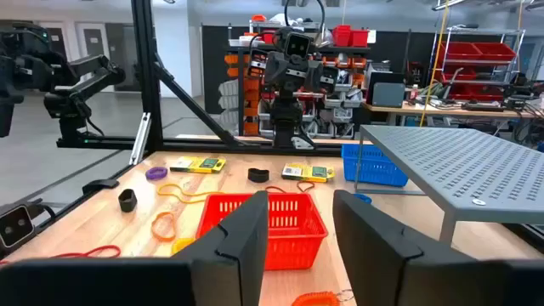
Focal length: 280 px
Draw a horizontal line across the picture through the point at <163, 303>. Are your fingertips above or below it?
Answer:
above
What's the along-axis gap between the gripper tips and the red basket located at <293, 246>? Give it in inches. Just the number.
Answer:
6.7
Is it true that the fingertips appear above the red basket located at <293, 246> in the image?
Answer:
yes
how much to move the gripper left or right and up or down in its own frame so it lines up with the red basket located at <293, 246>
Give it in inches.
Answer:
right: 0.5 / down: 6.3
